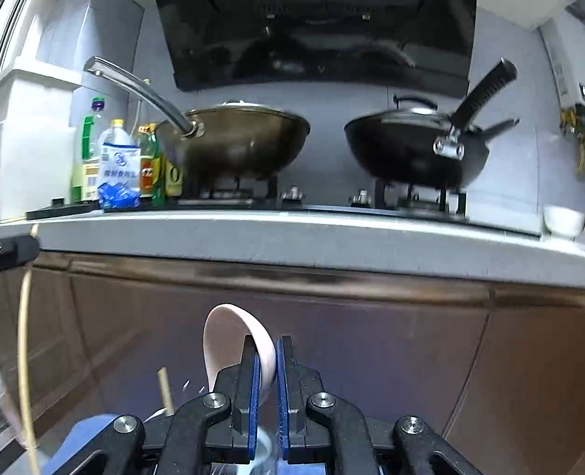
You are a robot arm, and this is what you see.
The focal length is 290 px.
Quick one: point (x=351, y=421) nearer the lens than point (x=331, y=292)? Write 1 for yes and 0 for no.
1
I'm trying to tell which is farther from the camera, point (x=342, y=114) or point (x=280, y=304).
point (x=342, y=114)
Estimate the camera's range to point (x=126, y=54).
76.4 centimetres
